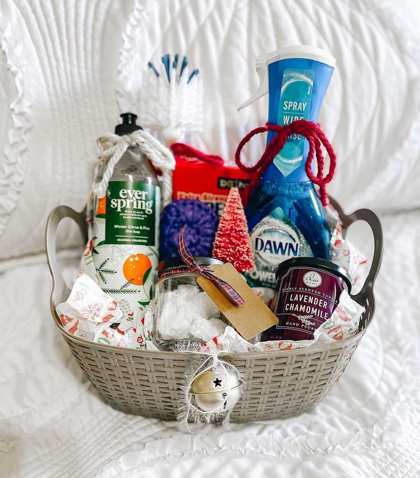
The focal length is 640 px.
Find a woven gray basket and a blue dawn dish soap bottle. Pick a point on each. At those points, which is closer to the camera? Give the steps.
Woven gray basket: pixel (259, 370), depth ~ 57.0 cm
Blue dawn dish soap bottle: pixel (287, 177), depth ~ 65.6 cm
Comparison: 57.0 < 65.6
Answer: woven gray basket
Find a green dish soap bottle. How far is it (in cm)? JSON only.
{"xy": [128, 227], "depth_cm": 65.9}
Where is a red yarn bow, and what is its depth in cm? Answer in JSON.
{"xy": [278, 146], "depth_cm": 63.7}
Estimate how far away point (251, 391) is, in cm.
58.6
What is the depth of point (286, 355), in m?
0.560
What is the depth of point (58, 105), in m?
0.743
